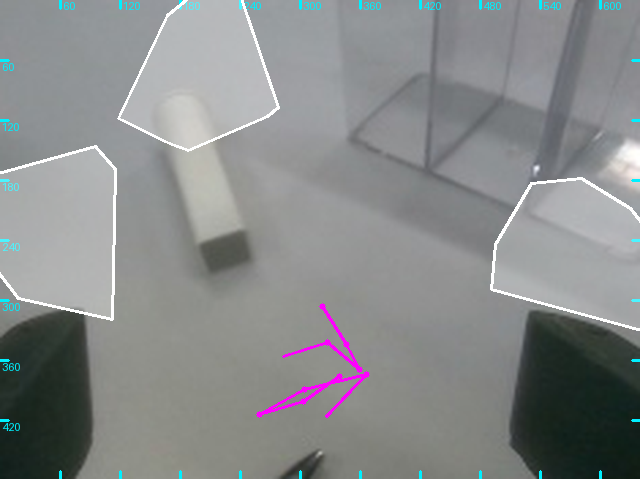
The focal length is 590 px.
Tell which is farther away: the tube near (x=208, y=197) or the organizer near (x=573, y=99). tube
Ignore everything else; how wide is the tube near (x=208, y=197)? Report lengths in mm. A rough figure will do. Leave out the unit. 19
